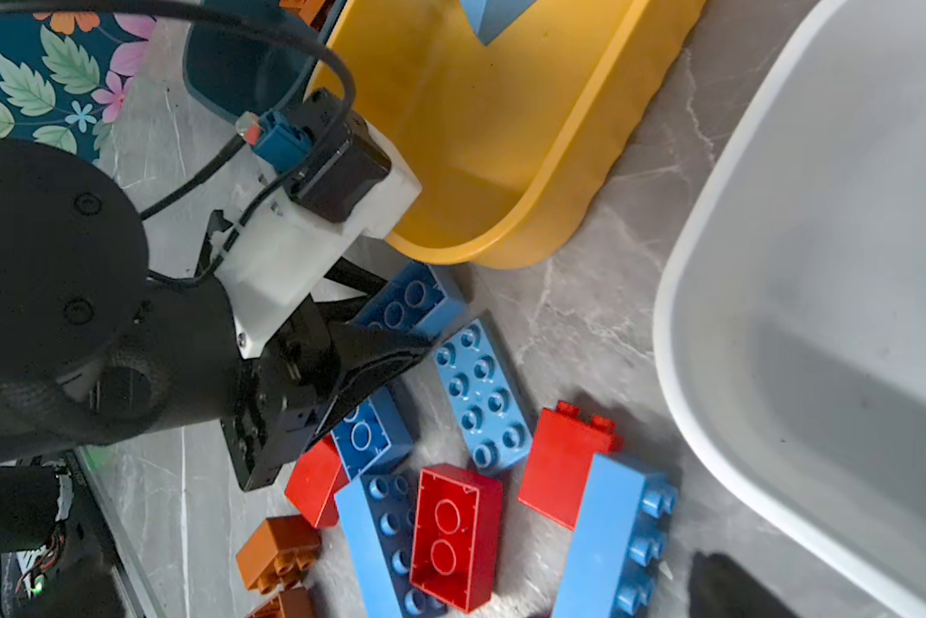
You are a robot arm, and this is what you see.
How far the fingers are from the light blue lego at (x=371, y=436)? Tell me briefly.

Estimated at 20.2 centimeters.

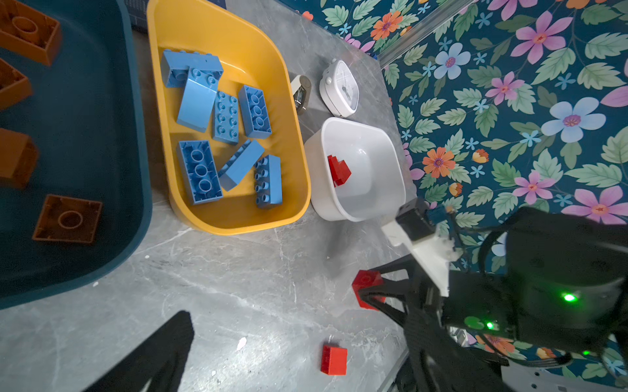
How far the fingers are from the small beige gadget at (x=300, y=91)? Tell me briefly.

Estimated at 37.4 centimeters.

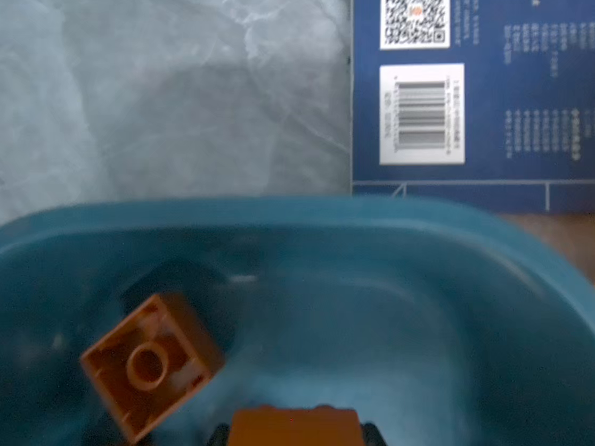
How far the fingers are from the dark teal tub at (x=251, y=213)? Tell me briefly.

Estimated at 6.1 centimeters.

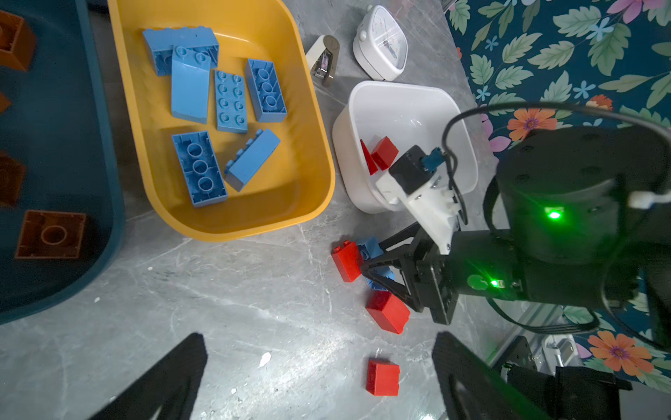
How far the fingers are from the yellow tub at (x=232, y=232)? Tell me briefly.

Estimated at 12.1 centimeters.

